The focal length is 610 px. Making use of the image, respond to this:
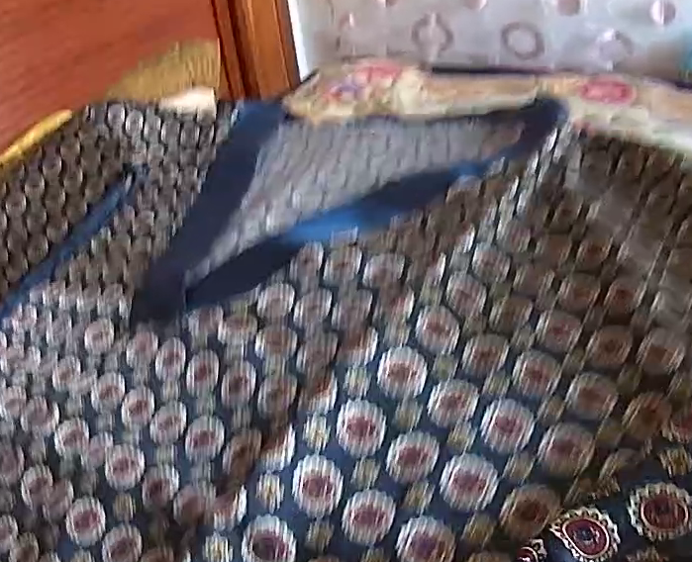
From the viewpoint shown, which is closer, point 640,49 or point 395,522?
point 395,522

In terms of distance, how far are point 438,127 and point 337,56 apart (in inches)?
84.15

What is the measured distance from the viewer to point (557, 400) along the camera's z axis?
167mm

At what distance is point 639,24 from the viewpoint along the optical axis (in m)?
1.73

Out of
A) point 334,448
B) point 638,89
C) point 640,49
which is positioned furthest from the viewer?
point 640,49

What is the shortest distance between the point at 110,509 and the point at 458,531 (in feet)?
0.33

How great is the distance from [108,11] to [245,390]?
3.795 ft

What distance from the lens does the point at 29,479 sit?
7.15 inches

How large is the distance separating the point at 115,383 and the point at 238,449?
6.7 cm

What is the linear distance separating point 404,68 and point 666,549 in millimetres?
1489

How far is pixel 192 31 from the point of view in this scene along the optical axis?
130.0 cm

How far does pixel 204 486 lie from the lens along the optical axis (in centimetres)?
16.8

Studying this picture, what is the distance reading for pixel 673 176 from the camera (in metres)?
0.26

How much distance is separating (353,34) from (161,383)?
227.1 centimetres

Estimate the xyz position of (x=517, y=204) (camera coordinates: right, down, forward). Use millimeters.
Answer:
(72, -35, 266)

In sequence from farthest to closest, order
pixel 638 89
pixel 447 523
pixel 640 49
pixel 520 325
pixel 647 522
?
pixel 640 49 → pixel 638 89 → pixel 520 325 → pixel 447 523 → pixel 647 522

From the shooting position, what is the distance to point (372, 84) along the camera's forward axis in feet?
4.63

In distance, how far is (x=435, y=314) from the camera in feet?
0.69

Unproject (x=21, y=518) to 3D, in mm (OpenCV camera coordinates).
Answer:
(-107, 64, 169)

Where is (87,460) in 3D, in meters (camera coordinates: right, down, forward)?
(-0.086, 0.051, 0.185)

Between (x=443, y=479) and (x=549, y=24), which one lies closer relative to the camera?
(x=443, y=479)

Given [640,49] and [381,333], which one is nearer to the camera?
[381,333]

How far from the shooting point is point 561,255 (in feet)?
0.76
